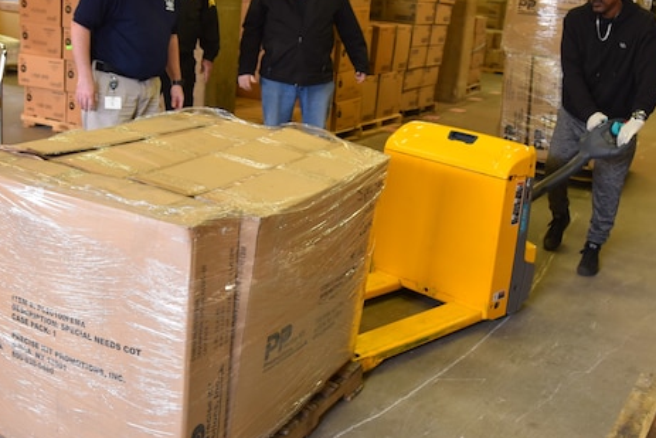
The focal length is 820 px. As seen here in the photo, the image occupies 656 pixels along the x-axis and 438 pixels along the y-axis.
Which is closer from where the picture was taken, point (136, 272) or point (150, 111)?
point (136, 272)

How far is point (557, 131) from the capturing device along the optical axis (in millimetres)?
5150

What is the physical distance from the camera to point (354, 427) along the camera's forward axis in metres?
3.05

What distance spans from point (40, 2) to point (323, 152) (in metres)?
5.00

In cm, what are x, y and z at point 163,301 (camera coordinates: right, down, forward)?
(-42, 21, 207)

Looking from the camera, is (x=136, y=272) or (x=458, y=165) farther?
(x=458, y=165)

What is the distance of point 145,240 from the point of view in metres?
2.06

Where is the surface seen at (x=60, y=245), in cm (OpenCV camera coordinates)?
(-72, 7, 218)

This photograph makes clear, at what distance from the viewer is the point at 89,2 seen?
383 centimetres

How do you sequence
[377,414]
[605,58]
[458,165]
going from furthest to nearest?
1. [605,58]
2. [458,165]
3. [377,414]

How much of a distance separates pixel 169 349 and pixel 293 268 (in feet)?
1.69

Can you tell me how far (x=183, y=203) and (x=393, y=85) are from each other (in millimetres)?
6897

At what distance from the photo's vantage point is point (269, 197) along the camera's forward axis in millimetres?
2355

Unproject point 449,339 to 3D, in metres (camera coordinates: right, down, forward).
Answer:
(0.57, 0.57, 3.88)

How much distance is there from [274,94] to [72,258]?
3.45 metres

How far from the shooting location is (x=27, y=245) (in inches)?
88.0

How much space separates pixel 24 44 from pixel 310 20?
10.8ft

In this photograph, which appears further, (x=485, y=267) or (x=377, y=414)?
(x=485, y=267)

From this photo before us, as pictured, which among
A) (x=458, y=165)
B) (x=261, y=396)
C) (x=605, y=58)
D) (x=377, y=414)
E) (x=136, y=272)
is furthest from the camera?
(x=605, y=58)

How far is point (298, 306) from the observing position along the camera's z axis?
2.58 m

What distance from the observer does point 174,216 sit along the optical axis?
6.75ft

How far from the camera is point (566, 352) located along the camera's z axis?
390 centimetres

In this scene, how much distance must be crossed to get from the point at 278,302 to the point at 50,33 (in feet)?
17.9
